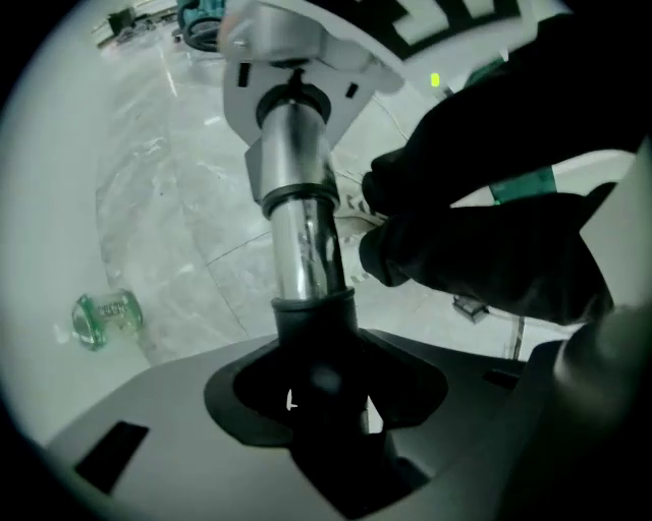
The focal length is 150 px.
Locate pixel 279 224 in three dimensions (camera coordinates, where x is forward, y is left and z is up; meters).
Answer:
(0.069, 0.021, 0.016)

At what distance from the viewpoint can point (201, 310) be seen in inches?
10.62

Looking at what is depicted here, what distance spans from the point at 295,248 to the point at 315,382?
75 millimetres

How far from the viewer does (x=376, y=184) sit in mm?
272

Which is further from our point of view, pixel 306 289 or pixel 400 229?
pixel 400 229

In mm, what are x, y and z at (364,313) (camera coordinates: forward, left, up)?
(383, -100, -145)

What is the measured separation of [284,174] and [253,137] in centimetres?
7.2

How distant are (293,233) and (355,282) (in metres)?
0.28

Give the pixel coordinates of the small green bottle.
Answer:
(103, 317)

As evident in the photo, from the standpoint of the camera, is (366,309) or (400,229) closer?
(400,229)

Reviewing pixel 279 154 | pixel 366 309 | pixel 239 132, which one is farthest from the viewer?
pixel 366 309

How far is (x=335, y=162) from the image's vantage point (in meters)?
0.39

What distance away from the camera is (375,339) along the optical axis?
3.46 inches

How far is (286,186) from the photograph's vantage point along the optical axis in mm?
64

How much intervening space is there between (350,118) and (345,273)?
0.827 feet

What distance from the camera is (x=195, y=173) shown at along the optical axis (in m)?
0.28

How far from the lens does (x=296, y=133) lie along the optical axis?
0.07m

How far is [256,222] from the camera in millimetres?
318
